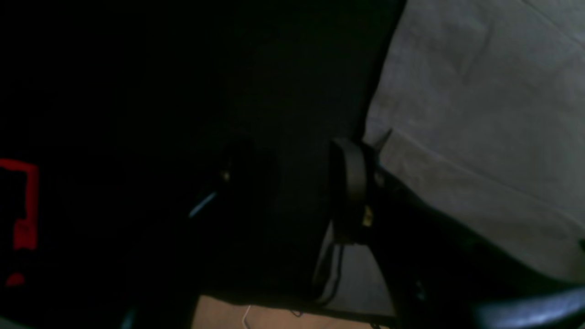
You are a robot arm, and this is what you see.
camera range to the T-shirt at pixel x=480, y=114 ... 185mm
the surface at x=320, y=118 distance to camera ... 172mm
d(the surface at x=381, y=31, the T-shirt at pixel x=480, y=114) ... 97mm
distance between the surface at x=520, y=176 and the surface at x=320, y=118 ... 170mm
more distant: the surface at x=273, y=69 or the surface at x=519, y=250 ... The surface at x=519, y=250
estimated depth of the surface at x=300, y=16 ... 162mm
